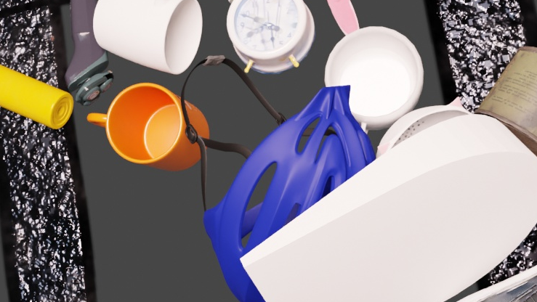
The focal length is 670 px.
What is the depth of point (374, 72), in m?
0.618
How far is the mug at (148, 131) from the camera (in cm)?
67.9
